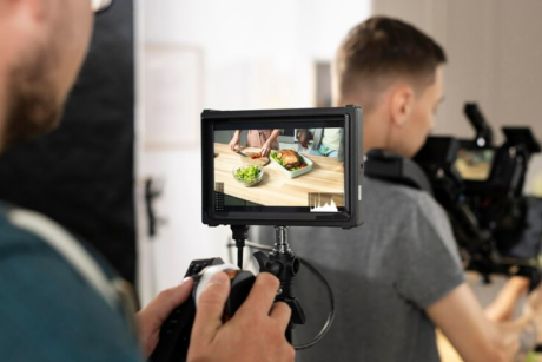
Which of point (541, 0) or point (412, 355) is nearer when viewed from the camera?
point (412, 355)

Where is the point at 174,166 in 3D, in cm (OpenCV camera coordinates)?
(-34, -5, 300)

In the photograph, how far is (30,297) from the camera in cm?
36

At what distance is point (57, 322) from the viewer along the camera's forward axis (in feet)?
1.19

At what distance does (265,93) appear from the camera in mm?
3023

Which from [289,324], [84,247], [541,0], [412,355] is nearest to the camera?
[84,247]

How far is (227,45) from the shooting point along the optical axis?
123 inches

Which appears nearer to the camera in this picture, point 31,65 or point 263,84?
point 31,65

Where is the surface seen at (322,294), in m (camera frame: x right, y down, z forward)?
(0.06, 0.13, 0.95)

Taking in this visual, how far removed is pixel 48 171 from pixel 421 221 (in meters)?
1.80

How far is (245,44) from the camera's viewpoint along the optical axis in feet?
10.3

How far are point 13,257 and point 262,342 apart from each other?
0.84 feet

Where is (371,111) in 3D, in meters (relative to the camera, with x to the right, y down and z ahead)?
(0.13, -0.09, 1.07)

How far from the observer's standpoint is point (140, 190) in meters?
2.84

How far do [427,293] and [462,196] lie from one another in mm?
235

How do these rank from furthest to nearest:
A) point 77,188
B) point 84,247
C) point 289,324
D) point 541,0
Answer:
point 541,0
point 77,188
point 289,324
point 84,247

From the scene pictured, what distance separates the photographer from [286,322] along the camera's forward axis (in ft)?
2.01

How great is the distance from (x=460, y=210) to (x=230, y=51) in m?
2.02

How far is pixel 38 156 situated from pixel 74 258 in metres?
2.29

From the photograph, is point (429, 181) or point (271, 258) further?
point (429, 181)

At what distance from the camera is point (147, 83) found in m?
2.96

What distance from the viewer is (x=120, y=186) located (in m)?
2.73

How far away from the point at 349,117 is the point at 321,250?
359mm
